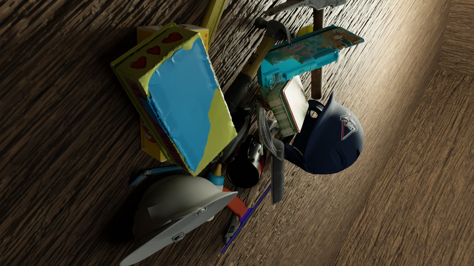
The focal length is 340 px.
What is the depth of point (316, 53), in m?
0.74
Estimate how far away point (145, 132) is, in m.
0.58
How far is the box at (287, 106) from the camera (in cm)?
87.1
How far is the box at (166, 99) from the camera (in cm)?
54.1
